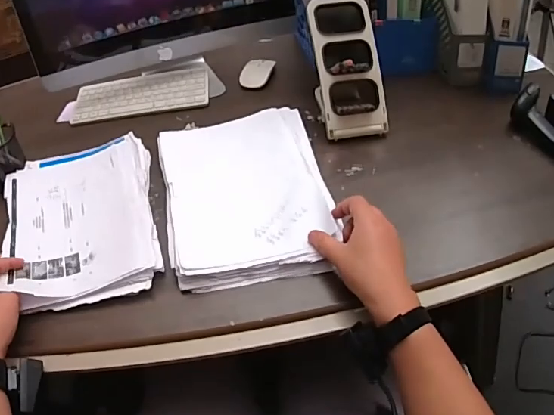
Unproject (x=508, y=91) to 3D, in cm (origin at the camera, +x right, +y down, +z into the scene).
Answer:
(49.1, -22.7, 85.8)

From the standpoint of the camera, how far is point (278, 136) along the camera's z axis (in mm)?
729

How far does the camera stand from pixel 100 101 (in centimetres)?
89.1

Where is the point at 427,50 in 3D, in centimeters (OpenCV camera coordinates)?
(32.0, -30.7, 87.7)

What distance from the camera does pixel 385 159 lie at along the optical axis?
739 millimetres

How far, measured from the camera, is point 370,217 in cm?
53.9

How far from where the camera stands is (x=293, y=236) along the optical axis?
601 mm

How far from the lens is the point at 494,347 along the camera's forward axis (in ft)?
3.265

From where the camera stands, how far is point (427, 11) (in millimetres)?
841

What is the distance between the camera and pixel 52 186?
2.273ft

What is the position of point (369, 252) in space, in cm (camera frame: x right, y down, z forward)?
(10.5, 5.0, 51.6)

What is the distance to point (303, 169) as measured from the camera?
0.678 metres
